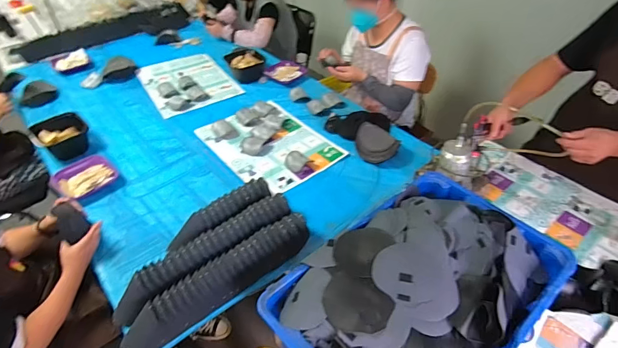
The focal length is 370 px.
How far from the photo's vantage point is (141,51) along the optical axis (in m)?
2.076

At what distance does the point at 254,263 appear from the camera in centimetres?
100.1

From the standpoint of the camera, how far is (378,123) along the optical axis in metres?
1.537

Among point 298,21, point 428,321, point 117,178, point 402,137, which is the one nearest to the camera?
point 428,321

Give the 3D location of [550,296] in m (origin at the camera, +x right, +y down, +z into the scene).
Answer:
(0.538, 0.271, 0.832)

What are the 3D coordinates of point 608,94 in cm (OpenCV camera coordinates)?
(88.0, -23.3, 110.0)

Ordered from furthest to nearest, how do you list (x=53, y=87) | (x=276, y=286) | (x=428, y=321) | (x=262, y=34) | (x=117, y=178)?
(x=262, y=34)
(x=53, y=87)
(x=117, y=178)
(x=276, y=286)
(x=428, y=321)

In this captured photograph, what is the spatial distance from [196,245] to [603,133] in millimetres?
1106

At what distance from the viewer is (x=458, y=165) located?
123.0cm

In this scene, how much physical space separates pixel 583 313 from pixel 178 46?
7.204 feet

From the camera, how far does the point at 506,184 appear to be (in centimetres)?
134.3

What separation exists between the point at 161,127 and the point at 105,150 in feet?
0.772

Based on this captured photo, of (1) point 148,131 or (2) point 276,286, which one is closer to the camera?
(2) point 276,286

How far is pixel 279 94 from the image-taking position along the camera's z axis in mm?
1759

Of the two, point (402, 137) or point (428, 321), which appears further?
point (402, 137)

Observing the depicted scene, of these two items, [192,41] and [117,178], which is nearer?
[117,178]

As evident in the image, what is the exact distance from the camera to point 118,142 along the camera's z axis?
150.7 centimetres

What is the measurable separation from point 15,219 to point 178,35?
4.216ft

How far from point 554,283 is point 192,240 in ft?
2.967

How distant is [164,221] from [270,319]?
600 millimetres

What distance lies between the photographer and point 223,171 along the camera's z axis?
1.383m

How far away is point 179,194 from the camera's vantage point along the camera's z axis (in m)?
1.311

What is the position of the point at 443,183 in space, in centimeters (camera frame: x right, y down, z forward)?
(39.5, 2.6, 109.6)
